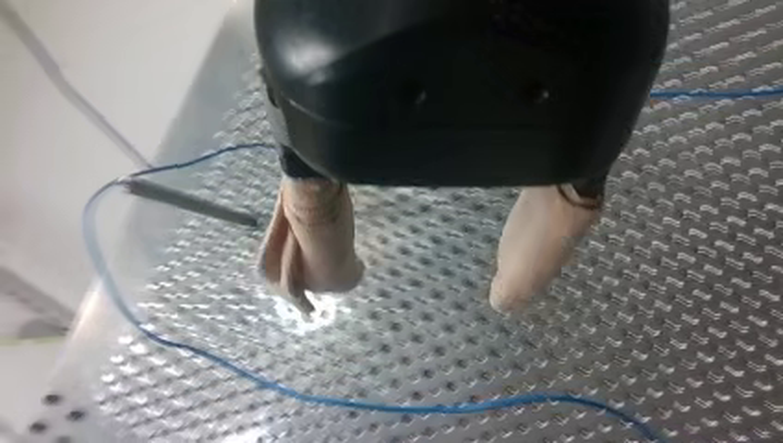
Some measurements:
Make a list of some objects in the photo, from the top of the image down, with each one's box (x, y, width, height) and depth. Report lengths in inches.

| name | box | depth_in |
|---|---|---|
| blue cable | [650, 87, 133, 13] | 16.9 |
| gray rod | [124, 179, 135, 48] | 13.9 |

